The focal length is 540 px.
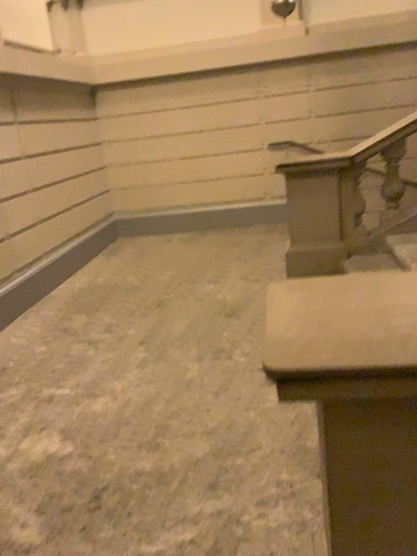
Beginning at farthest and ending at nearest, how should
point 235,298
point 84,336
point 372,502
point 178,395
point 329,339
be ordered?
point 235,298 > point 84,336 > point 178,395 > point 372,502 > point 329,339

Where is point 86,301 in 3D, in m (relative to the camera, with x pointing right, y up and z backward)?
(-1.00, -0.19, -4.46)

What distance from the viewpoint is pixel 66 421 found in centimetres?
269

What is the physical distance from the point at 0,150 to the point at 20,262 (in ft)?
3.08

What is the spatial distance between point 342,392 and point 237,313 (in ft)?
9.20

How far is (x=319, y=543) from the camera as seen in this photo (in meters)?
1.64

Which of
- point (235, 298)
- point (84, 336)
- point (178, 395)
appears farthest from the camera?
point (235, 298)

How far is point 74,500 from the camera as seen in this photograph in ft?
6.92

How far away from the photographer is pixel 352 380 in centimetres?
97

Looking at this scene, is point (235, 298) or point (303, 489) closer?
point (303, 489)

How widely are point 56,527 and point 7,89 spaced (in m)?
3.77

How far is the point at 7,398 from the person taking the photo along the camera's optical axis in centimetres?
300

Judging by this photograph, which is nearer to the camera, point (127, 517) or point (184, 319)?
point (127, 517)

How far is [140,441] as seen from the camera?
2439 mm

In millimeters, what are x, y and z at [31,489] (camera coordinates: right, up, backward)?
(-718, -856, -2198)

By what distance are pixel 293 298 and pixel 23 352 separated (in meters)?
2.87

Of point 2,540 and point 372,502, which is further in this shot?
point 2,540

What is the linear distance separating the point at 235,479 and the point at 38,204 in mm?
3564

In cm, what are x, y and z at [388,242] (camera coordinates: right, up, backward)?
(143, 28, -433)

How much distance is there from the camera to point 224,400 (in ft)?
8.85

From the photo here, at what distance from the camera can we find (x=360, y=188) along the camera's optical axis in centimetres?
434

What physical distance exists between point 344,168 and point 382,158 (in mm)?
296

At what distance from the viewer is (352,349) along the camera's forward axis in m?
0.91
